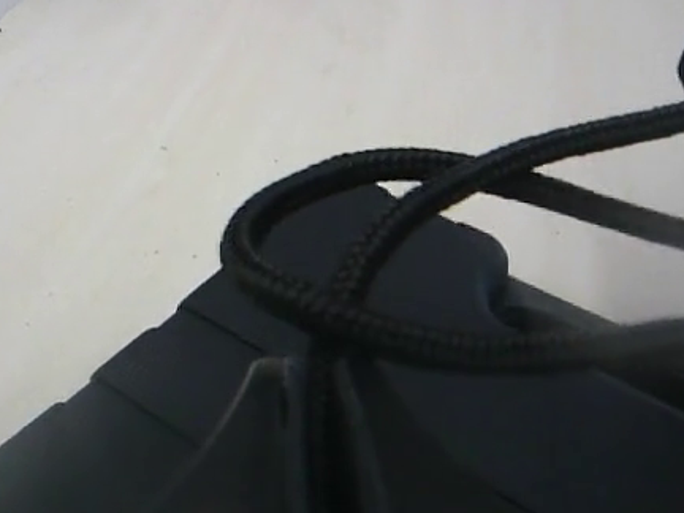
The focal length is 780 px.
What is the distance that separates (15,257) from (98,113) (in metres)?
0.124

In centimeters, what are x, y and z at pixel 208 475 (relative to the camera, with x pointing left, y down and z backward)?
(1.5, 2.5, -8.9)

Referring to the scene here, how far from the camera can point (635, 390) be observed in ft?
0.785

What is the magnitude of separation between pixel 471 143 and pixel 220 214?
0.148m

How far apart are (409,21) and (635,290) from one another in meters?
0.274

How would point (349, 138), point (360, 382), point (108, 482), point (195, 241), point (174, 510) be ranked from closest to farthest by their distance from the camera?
point (174, 510)
point (360, 382)
point (108, 482)
point (195, 241)
point (349, 138)

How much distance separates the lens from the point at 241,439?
0.098 meters

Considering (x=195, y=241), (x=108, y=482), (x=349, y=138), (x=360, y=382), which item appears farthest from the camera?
(x=349, y=138)

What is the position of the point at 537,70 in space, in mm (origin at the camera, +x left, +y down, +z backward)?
(-123, -117, -496)

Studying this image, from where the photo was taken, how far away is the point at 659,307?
347 millimetres

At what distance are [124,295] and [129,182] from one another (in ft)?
0.268

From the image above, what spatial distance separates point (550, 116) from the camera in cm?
45.8

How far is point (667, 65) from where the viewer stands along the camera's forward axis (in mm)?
506

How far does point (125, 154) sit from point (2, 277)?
0.337 ft

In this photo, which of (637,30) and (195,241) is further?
(637,30)

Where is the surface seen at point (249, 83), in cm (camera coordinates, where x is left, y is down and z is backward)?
(5.7, -10.6, -47.4)

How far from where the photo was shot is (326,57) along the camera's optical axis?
0.502m

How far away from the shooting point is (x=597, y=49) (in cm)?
52.0

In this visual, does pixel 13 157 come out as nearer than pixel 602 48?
Yes

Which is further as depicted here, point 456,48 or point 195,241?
point 456,48

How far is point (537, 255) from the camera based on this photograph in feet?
1.209

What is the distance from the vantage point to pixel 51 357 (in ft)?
1.012

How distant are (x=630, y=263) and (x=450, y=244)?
0.413 ft
